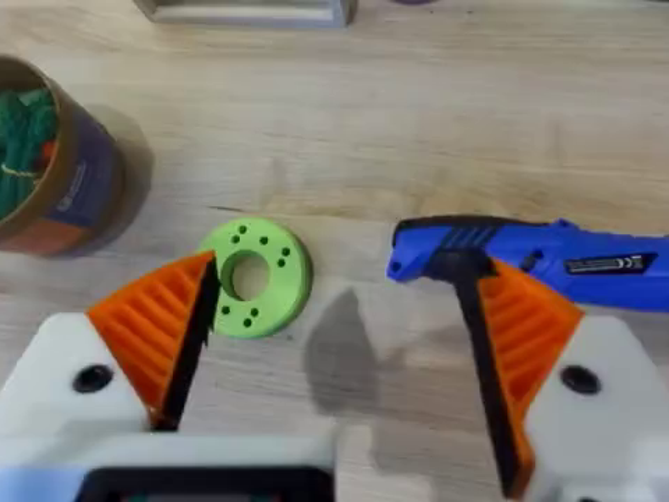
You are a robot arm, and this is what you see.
Question: Checking: how far is the spot at pixel column 608, row 110 from the blue screwdriver at pixel column 569, row 265 in millimeters?
Answer: 138 mm

Question: the spot at pixel column 177, row 200 vs the blue screwdriver at pixel column 569, row 265, which is further away
Answer: the spot at pixel column 177, row 200

Question: How much distance lies between the spot at pixel column 247, row 127 and the spot at pixel column 425, row 191, point to point in millimeters?
Answer: 154 mm

Question: What's the distance between the spot at pixel column 634, row 55 and the spot at pixel column 297, row 384 in millimeters?
Answer: 341 mm

Question: what is distance of the spot at pixel column 247, row 127 to the camera
Use millimeters.
Answer: 414 mm

Question: I'd like to know the distance between the spot at pixel column 177, row 200 and the spot at pixel column 577, row 162. Use millimeters.
Answer: 304 mm

Question: Could you estimate how far the spot at pixel column 425, row 191 is from the camera in millimeters?
Answer: 377 mm

Question: Camera-to-spot at pixel column 297, row 384 range in millimeters?
Answer: 364 mm

